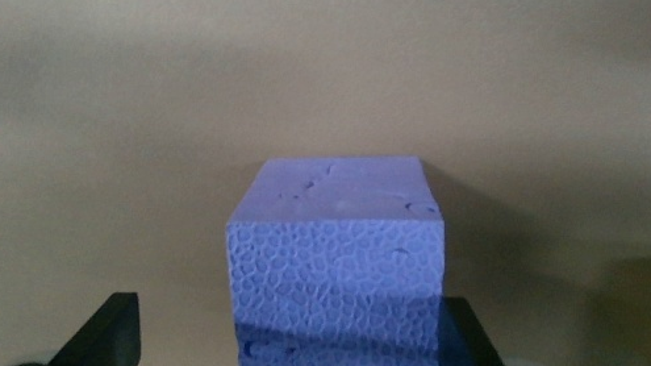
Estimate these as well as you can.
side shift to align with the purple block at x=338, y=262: Right: 0.015m
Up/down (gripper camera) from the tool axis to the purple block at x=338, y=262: Up
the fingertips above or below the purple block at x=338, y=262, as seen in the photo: Below
